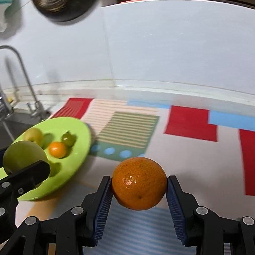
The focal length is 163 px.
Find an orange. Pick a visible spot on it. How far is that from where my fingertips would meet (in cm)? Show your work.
Where the fingertips would meet: pixel (140, 180), depth: about 12.9 cm
Orange: pixel (139, 183), depth: about 10.1 cm
Ahead = object depth - fingertip depth = 10.1 - 12.9 = -2.8 cm
Right of the fingertips: about -0.1 cm
Down from the fingertips: about -0.6 cm
Total distance = sqrt(ahead^2 + right^2 + down^2) = sqrt((-2.8)^2 + (-0.1)^2 + (-0.6)^2) = 2.9 cm
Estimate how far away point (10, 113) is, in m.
0.516
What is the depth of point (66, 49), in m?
0.362
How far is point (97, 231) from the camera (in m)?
0.071
